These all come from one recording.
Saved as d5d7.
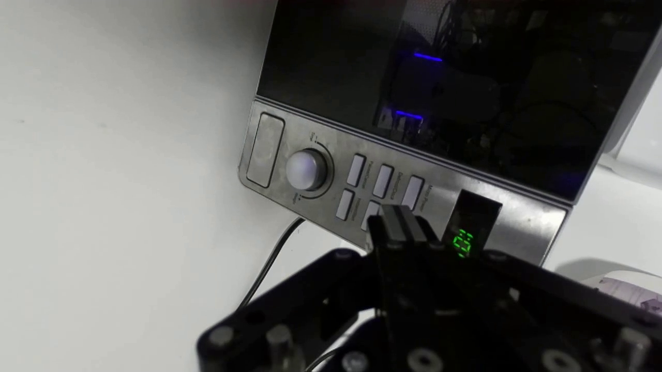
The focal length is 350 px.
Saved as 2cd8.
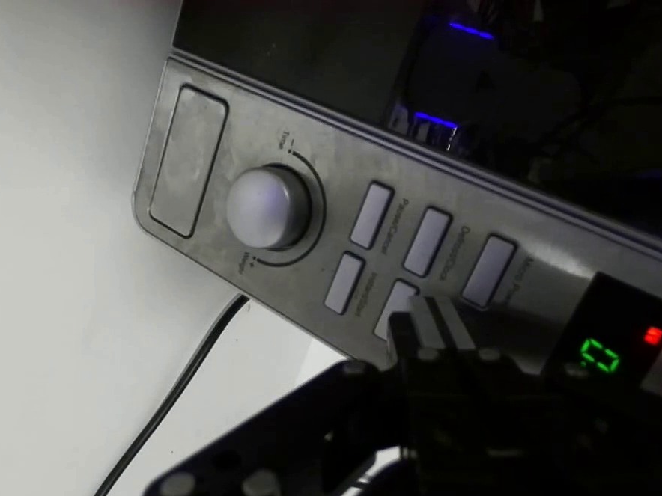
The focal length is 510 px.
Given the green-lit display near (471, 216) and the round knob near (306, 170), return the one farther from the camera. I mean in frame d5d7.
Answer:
round knob
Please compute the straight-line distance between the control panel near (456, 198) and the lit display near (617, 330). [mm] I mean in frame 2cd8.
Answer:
60
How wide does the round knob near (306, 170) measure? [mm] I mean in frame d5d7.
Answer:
31
